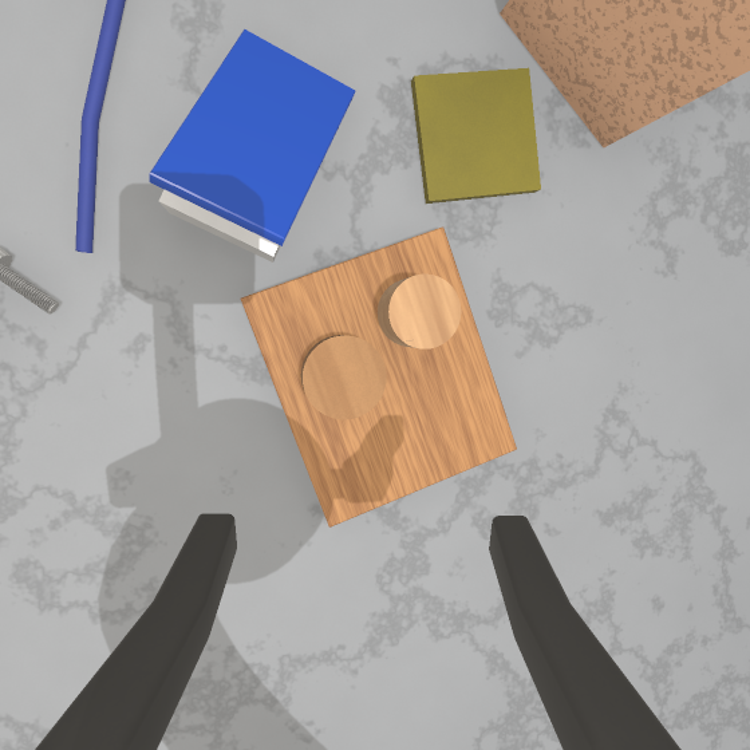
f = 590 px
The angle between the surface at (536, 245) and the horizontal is 0 deg.
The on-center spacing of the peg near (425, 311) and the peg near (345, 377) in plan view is 1.6 inches.
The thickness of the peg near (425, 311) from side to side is 1.1 inches.
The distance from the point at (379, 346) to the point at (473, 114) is 4.2 inches.
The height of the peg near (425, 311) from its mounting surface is 1.0 inches.
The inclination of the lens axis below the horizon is 79 deg.
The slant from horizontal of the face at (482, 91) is 0 deg.
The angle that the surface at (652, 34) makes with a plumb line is 0 deg.
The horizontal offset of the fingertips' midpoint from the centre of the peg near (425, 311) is 2.7 inches.
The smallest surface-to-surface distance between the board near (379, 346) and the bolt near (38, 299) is 2.7 inches.
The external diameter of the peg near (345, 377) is 1.3 inches.
